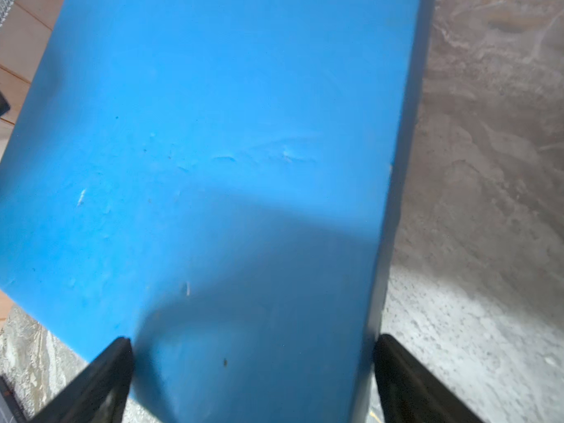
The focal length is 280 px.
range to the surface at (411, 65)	3.2 inches
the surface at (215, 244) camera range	3.6 inches
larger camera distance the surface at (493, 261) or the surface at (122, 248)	the surface at (493, 261)
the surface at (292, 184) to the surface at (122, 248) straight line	2.9 inches
